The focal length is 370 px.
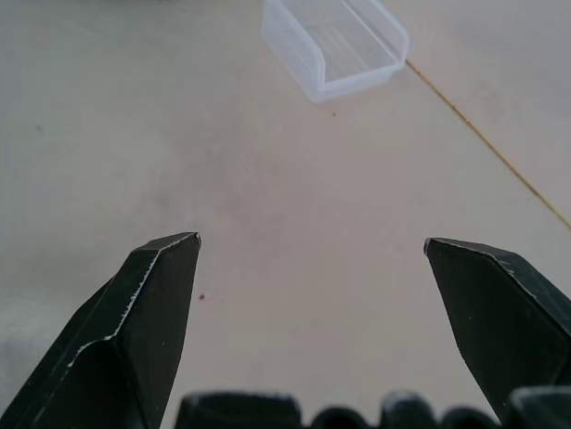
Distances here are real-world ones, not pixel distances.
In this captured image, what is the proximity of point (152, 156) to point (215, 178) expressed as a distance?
0.044 meters

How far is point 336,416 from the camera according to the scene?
0.178 feet

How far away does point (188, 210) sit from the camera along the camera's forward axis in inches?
9.00

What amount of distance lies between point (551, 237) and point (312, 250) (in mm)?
211

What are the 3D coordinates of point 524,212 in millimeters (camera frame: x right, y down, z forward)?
(200, -2, 307)

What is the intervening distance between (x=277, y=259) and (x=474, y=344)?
0.154 meters

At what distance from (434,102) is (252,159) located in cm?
19.8

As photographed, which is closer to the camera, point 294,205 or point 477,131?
point 294,205

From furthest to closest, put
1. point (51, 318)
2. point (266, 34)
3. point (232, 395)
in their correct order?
point (266, 34), point (51, 318), point (232, 395)

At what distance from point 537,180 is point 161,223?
323 millimetres

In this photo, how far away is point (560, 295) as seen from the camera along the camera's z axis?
65 mm

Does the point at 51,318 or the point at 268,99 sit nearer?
the point at 51,318

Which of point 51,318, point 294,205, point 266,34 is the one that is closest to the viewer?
point 51,318

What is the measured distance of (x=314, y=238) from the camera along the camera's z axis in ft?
0.790

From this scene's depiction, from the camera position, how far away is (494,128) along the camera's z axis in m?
0.351

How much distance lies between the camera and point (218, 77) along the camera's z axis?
290 millimetres

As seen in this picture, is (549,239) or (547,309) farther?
(549,239)

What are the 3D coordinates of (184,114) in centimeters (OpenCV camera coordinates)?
(-7.4, -7.2, 26.4)

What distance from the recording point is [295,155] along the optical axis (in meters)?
0.272

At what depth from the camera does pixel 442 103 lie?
1.144ft

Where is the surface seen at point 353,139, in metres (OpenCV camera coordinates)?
(0.054, -0.060, 0.295)

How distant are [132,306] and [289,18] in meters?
0.280

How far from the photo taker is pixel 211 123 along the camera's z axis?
266 mm
